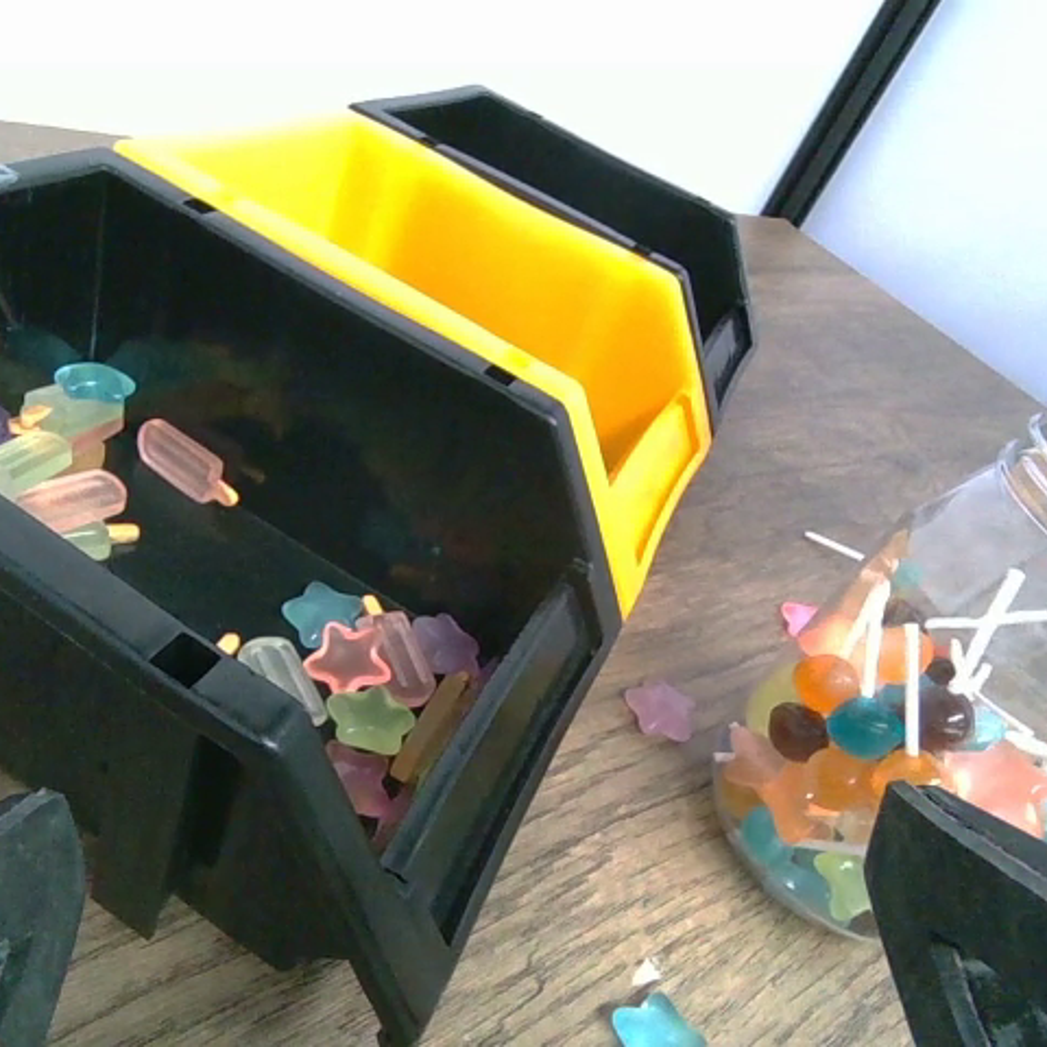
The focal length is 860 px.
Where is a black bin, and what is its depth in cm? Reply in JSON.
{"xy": [419, 485], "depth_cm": 22.2}
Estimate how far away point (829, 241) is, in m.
0.771
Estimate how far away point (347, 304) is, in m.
0.205
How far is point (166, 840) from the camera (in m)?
0.138
